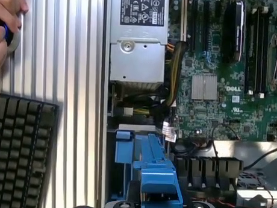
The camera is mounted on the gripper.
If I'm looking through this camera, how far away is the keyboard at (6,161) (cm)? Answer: The keyboard at (6,161) lies at roughly 40.6 centimetres from the camera.
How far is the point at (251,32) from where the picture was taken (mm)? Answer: In camera coordinates, the point at (251,32) has a depth of 415 millimetres.
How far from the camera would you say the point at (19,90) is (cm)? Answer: In camera coordinates, the point at (19,90) has a depth of 44.3 centimetres.
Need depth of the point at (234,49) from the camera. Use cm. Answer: The camera sees the point at (234,49) at a depth of 36.0 centimetres.
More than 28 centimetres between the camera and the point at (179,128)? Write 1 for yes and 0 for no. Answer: 1
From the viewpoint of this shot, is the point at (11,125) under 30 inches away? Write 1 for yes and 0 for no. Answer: 1
